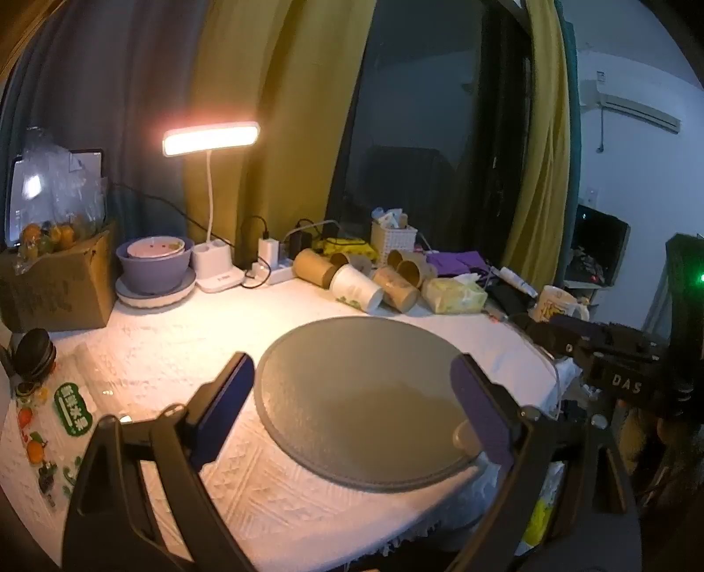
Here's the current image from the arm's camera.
1. Hit the desk lamp from its left side, as seen in the image: would it move toward the picture's middle?
yes
2. Were the desk lamp and the white cup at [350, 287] swapped, would the camera then see the desk lamp to the right or left of the white cup?
right
